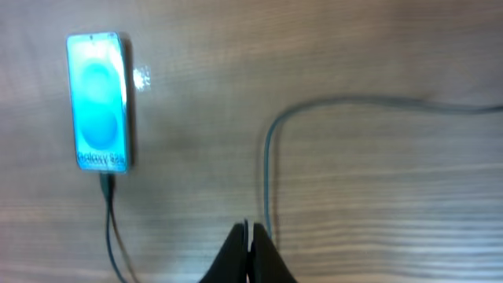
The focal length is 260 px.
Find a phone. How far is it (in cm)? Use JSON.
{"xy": [95, 50], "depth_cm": 26.8}
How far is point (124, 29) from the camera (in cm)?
26.7
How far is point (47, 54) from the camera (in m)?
0.293
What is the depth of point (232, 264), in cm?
6.3
